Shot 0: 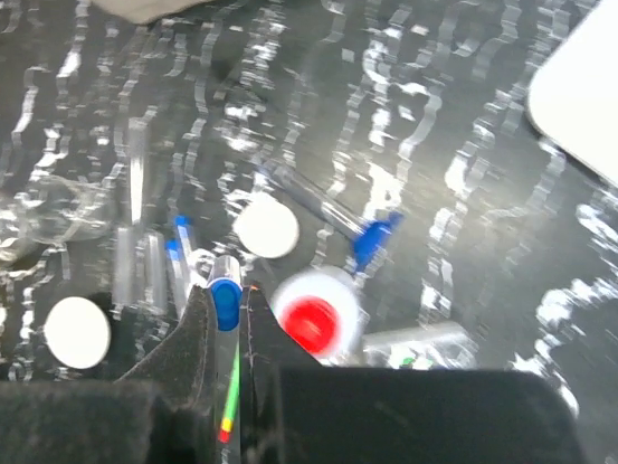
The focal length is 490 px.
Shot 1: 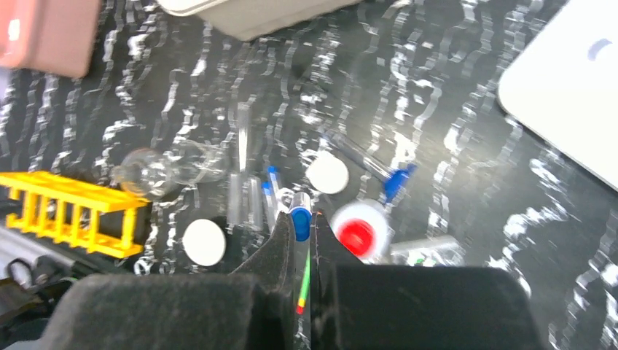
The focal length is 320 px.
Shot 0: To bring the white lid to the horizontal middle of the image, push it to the right.
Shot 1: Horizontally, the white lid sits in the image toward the left.
